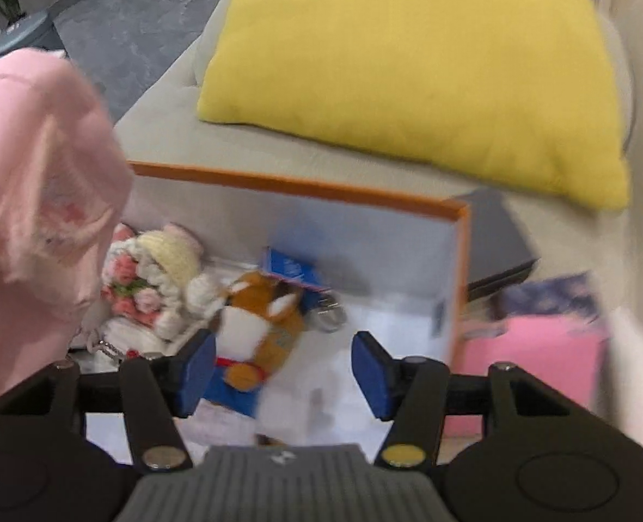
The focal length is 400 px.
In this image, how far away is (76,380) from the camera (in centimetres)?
7.5

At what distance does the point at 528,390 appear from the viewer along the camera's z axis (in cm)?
8.0

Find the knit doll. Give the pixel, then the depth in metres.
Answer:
[167,268], 0.251 metres

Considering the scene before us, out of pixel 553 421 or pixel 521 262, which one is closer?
pixel 553 421

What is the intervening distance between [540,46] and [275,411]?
0.36 m

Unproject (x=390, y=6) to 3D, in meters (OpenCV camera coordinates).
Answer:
(0.067, -0.227, 0.312)

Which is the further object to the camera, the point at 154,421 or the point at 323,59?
the point at 323,59

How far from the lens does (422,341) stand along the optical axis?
263 millimetres

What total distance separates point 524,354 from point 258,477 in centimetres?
20.8

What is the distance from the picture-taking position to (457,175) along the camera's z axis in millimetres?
339

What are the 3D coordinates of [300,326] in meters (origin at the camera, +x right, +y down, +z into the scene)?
(-0.014, 0.044, 0.271)

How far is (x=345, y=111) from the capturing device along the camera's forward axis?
1.081ft

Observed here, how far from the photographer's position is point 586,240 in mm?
309

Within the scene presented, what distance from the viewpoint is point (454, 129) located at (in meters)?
0.30

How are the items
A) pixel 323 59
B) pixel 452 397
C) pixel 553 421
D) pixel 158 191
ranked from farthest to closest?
pixel 323 59 > pixel 158 191 > pixel 452 397 > pixel 553 421

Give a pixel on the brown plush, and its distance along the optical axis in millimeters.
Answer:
(263,312), 253 millimeters

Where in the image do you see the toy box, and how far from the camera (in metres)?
(450, 214), 0.186 metres

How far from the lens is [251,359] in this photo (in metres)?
0.25

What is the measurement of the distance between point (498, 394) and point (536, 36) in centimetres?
33.6

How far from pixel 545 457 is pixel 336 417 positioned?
0.21 meters
